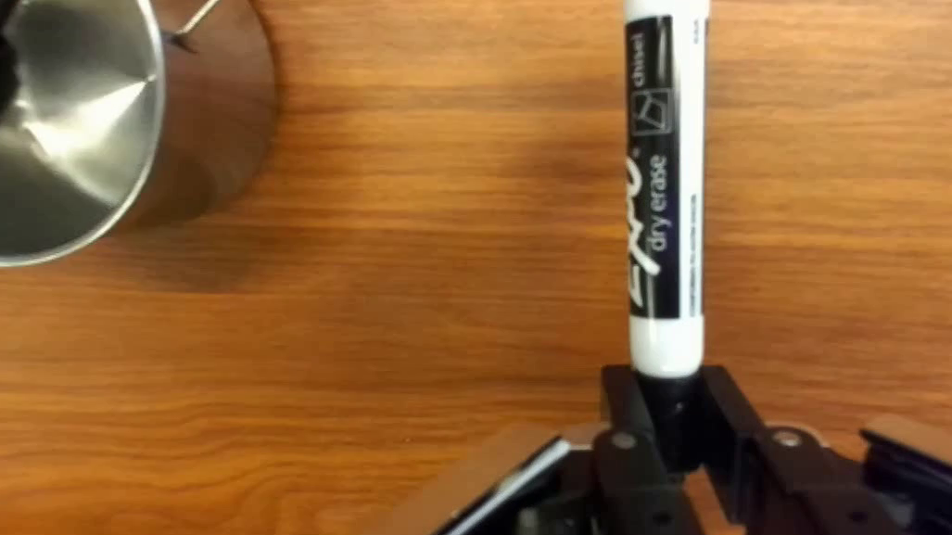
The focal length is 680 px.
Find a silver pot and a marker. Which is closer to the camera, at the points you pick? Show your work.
Silver pot: at (130, 137), depth: about 22.7 cm
Marker: at (665, 316), depth: about 15.3 cm
Depths: 15.3 < 22.7
Closer: marker
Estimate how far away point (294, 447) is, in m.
0.253
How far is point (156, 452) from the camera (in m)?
0.259
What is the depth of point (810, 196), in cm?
21.5
